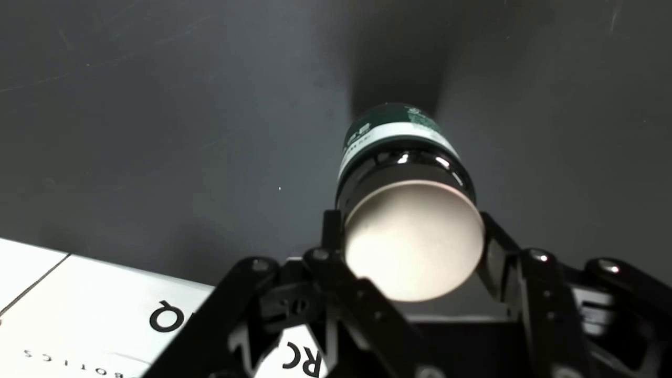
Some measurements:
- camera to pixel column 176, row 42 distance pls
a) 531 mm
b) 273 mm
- b)
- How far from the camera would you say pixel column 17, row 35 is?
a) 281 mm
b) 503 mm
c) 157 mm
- a)
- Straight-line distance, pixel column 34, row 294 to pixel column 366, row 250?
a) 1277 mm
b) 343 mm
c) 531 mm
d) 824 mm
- b)
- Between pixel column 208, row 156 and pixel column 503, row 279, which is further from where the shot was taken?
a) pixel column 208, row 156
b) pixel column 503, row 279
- a)
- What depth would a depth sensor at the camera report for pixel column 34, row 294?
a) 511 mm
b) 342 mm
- b)
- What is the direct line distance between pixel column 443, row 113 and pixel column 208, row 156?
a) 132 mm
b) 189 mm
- b)
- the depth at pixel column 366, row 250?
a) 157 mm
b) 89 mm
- a)
